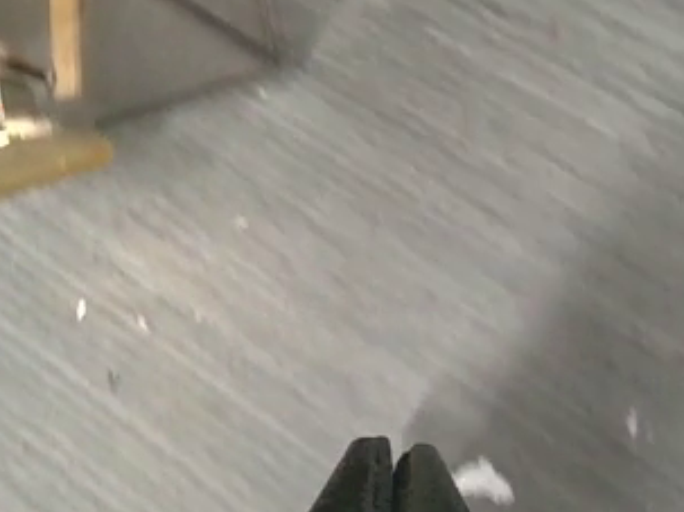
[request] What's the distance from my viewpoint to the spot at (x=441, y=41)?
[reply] It's 0.170m away.
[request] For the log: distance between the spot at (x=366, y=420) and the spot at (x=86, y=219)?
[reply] I get 0.067m.
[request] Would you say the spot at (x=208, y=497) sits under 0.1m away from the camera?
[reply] no
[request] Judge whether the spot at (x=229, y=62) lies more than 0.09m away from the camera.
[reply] yes
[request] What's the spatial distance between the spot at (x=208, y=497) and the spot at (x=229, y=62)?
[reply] Roughly 0.078m.
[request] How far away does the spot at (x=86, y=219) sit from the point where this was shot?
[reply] It's roughly 0.190m from the lens.
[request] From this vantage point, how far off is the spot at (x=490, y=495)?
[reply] Depth: 0.161m.
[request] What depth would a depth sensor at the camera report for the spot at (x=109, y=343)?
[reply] The camera is 0.187m from the spot at (x=109, y=343).
